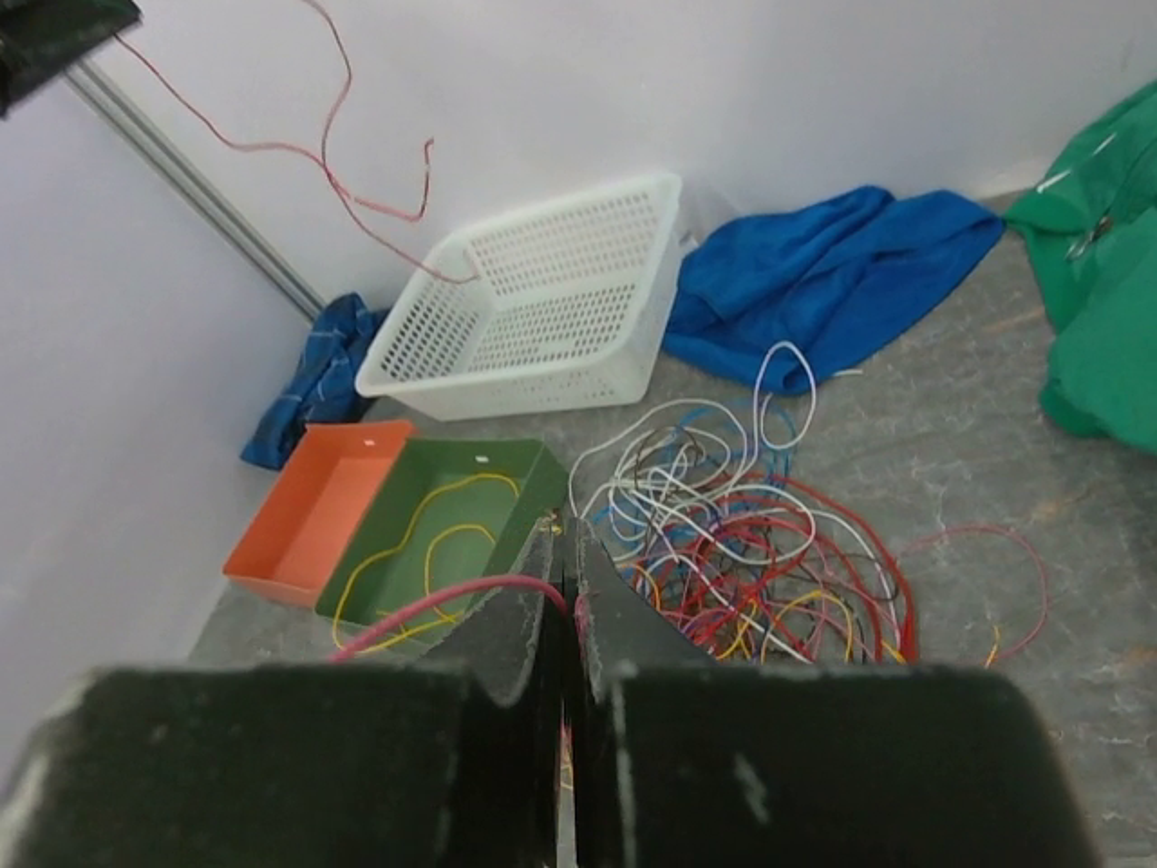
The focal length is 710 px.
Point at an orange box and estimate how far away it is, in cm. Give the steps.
Location: (286, 556)
Edge pixels: (263, 594), (365, 423)
Span in the image = √((365 - 263)² + (594 - 423)²) = 199 px
Actual span ≈ 21.0 cm
Depth = focal length × actual span / span in the image = 710 × 21.0 / 199 = 74.9 cm
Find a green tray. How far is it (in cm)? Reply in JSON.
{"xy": [427, 465], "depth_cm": 75.3}
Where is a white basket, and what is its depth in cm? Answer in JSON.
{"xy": [561, 324], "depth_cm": 82.4}
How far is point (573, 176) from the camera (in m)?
0.77
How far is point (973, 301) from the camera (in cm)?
57.5
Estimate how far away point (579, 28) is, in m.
0.64
